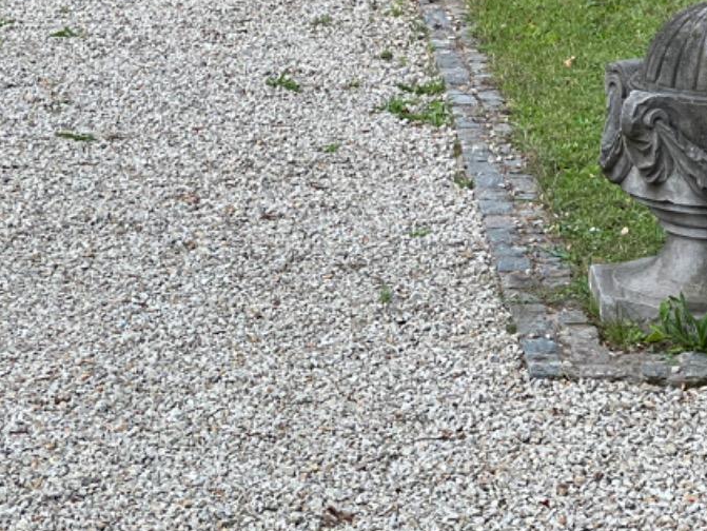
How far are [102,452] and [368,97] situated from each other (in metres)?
3.55

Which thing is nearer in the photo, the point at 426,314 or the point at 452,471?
the point at 452,471

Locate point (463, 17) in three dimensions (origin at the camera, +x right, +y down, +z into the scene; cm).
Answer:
(56, -127, 1023)

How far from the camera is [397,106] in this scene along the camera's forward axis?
8.99 m

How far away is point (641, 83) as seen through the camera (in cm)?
665

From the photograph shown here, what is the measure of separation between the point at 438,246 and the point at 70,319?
4.91ft

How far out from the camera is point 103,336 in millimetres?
6758

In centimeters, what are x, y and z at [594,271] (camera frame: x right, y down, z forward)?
(83, 2, 704)

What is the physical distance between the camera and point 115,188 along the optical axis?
26.4 ft

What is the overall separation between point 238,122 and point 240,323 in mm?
2091

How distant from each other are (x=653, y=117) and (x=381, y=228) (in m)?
1.58

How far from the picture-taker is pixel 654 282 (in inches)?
270

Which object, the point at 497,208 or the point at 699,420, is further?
the point at 497,208

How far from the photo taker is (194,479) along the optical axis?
583 centimetres

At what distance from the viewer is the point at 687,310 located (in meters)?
6.72

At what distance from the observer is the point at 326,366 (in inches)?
260

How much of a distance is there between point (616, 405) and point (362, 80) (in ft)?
11.1

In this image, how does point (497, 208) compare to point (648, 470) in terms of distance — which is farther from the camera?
point (497, 208)

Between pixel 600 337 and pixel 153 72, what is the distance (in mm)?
3365

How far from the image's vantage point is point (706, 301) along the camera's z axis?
675 cm

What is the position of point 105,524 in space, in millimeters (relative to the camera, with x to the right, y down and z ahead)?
(-690, 721, 5567)
